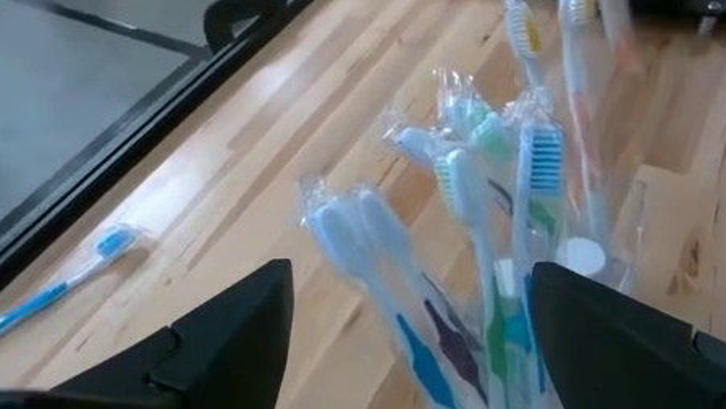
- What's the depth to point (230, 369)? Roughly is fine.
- ~7 cm.
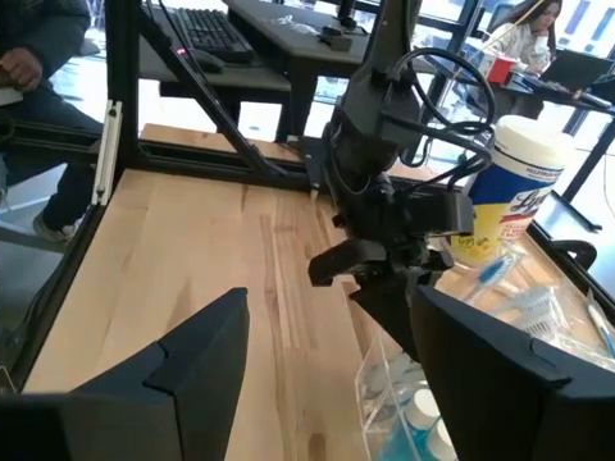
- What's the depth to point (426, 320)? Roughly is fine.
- ~10 cm.
